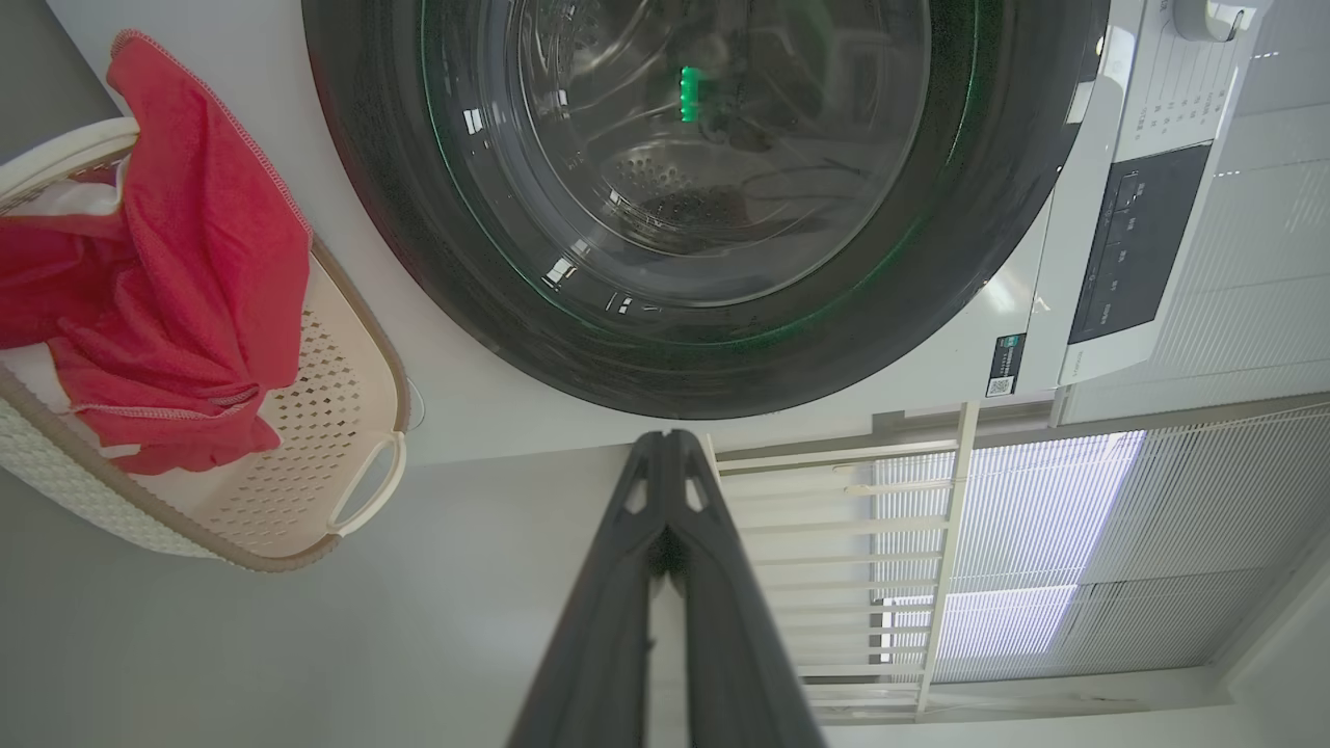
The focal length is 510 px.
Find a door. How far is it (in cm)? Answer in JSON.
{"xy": [666, 343], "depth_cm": 42.5}
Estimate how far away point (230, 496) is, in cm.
41.2
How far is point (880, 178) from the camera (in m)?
0.366
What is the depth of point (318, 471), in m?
0.434
